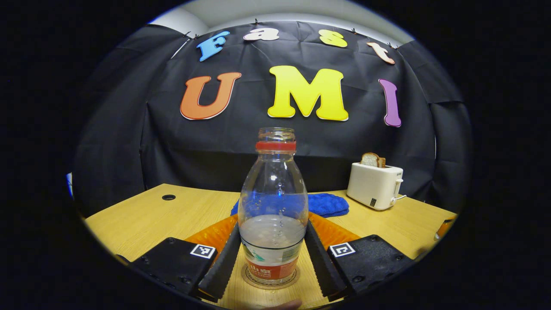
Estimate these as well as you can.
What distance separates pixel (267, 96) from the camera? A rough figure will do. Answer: approx. 50 cm
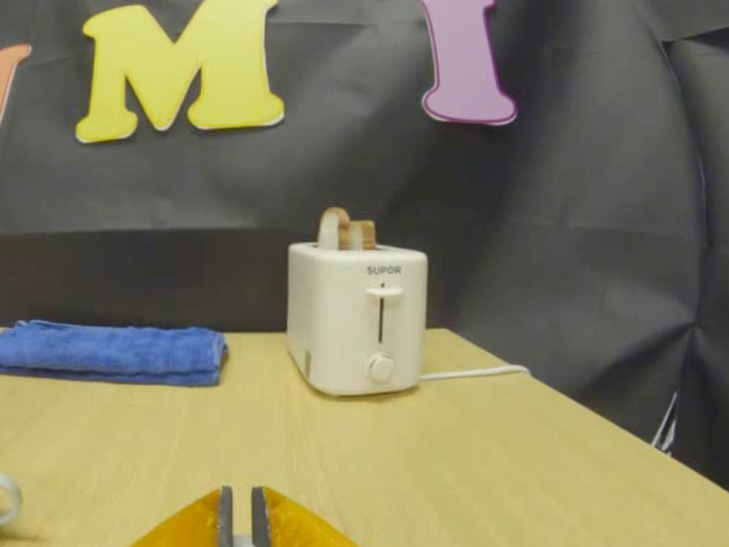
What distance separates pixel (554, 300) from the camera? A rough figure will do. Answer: approx. 74 cm
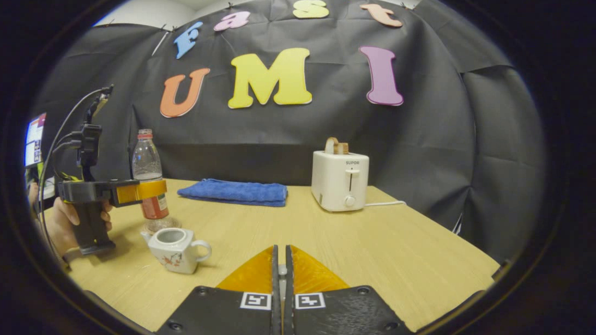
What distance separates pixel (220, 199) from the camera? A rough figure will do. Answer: approx. 53 cm
